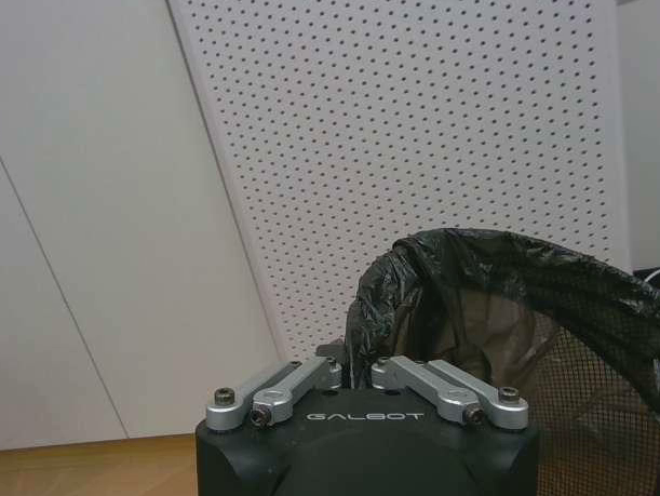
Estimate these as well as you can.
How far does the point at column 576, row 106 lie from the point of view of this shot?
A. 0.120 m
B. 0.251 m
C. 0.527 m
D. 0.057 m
C

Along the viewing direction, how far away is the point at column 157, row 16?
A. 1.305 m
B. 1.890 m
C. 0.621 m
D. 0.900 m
C

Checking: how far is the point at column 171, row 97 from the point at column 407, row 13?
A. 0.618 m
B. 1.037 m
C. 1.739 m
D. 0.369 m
D

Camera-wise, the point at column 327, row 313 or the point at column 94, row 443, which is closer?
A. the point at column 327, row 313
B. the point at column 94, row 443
A

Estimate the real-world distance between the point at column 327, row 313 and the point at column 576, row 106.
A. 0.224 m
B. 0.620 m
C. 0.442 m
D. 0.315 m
C

